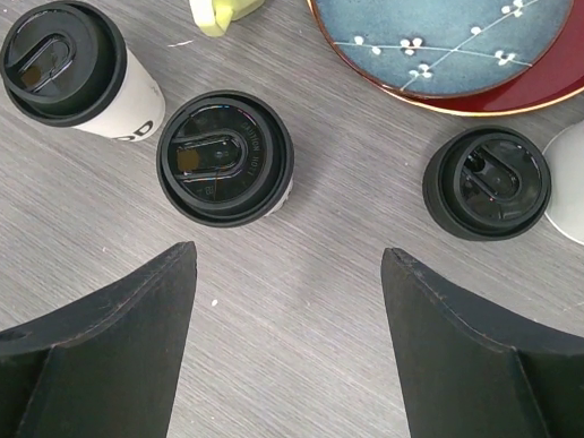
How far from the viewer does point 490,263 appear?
0.36 meters

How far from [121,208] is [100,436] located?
1.147ft

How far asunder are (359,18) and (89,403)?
368mm

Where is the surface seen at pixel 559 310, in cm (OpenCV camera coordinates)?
(21.4, 7.3, 35.2)

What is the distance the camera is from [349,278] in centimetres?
37.4

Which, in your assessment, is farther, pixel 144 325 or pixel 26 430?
pixel 144 325

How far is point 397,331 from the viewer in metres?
0.13

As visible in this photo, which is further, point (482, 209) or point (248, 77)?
point (248, 77)

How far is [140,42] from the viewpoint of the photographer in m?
0.41

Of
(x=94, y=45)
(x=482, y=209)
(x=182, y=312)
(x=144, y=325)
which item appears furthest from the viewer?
(x=482, y=209)

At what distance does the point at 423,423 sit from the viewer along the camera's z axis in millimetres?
104

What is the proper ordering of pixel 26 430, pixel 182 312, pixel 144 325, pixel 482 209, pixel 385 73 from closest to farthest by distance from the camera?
1. pixel 26 430
2. pixel 144 325
3. pixel 182 312
4. pixel 482 209
5. pixel 385 73

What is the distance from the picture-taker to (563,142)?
326 millimetres

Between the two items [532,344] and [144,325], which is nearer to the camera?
[532,344]

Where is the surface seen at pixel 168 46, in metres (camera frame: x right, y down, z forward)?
(-0.116, -0.161, 0.410)

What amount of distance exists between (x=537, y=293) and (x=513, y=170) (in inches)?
4.22

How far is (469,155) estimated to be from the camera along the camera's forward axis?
328mm

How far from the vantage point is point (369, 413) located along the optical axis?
0.36m

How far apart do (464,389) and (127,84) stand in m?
0.31

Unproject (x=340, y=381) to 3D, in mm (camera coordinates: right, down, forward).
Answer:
(40, 134, 369)

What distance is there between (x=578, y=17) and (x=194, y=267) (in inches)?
15.41

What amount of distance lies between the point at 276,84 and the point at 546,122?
231 millimetres

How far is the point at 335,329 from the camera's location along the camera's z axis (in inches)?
14.68
